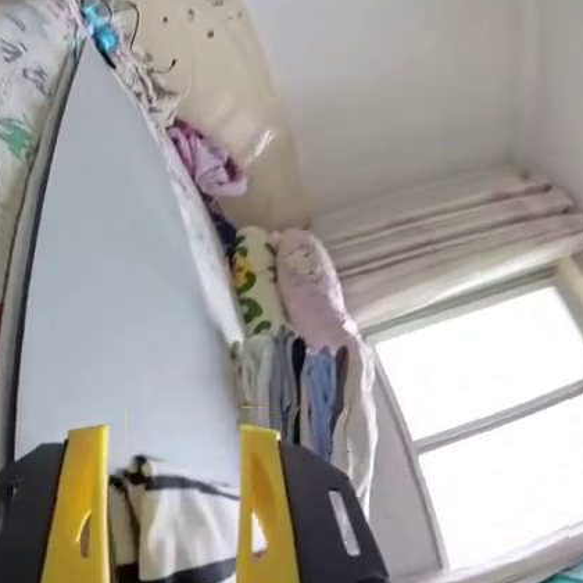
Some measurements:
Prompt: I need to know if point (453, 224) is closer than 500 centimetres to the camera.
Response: Yes

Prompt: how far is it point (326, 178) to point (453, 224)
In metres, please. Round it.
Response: 1.08 metres

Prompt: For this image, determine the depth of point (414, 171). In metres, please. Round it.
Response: 3.57 metres

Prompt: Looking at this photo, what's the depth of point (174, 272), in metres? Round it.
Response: 0.78 metres

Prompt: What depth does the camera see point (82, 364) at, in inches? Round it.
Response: 11 inches

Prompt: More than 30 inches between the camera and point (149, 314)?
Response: No

